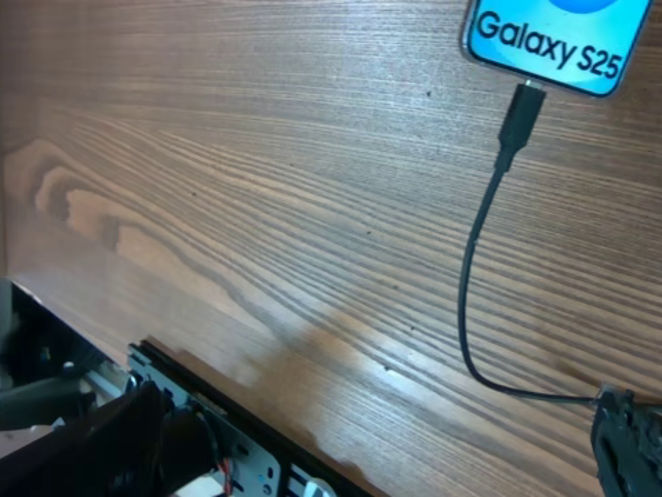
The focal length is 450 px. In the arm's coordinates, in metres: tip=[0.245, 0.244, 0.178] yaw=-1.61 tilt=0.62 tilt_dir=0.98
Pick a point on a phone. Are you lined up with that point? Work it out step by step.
Phone: pixel (556, 40)
Where the gripper would land if lowered straight down: (554, 276)
Offset right in the picture ≈ 0.012 m
Offset up in the picture ≈ 0.103 m
Picture right, in the arm's axes = (cos(yaw), sin(yaw)) = (cos(-1.61), sin(-1.61)) = (-0.039, -0.999)
Picture up, in the arm's axes = (-sin(yaw), cos(yaw)) = (0.999, -0.039)
Move = offset right × picture right + offset up × picture up = 0.012 × (-0.039, -0.999) + 0.103 × (0.999, -0.039) = (0.102, -0.016) m
Goal = tip + move = (0.245, 0.244) + (0.102, -0.016) = (0.347, 0.228) m
Distance to move = √(0.102² + (-0.016)²) = 0.103 m
Lined up (within 0.02 m)? 0.103 ≥ 0.02, so no
